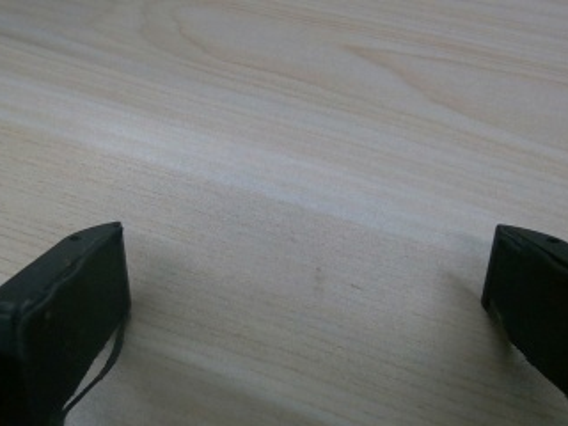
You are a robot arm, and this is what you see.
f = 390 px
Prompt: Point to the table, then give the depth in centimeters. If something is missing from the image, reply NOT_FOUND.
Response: [295, 107], 12.9 centimetres

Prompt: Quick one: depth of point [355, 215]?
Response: 11.1 centimetres

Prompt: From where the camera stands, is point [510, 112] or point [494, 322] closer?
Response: point [494, 322]

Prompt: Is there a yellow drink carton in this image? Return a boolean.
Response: false

